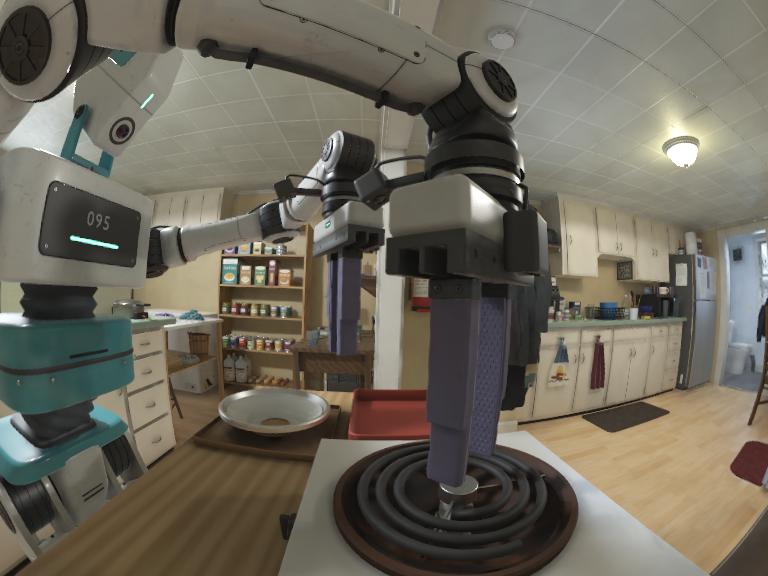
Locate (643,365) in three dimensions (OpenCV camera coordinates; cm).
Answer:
(275.0, 82.1, 231.8)

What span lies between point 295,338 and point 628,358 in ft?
11.72

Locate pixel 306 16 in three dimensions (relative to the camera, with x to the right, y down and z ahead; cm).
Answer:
(-4.0, -13.9, 10.8)

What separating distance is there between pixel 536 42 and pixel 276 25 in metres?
1.32

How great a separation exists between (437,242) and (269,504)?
0.32 metres

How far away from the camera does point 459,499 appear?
178 mm

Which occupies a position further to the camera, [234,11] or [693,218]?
[693,218]

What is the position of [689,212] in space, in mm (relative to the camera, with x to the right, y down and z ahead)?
(3524, -871, 2153)

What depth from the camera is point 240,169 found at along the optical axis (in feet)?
8.59

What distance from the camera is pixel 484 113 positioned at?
0.538 feet

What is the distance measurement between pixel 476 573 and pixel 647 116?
6.728 ft

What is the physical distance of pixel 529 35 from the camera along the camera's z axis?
2.657ft

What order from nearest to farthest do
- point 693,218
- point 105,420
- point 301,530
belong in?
point 301,530
point 105,420
point 693,218

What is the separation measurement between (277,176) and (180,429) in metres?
2.54

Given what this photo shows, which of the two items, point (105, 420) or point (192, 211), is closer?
point (105, 420)

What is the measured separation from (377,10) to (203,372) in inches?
129.84

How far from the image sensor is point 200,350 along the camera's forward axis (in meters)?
2.32

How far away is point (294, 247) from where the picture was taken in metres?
3.27

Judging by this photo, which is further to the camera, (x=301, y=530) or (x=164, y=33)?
(x=301, y=530)

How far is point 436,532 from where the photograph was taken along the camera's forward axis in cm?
13.8

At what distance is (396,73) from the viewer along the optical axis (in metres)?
0.15

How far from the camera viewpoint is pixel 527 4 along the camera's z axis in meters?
0.65

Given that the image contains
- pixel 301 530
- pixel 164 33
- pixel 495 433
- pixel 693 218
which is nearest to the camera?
pixel 164 33
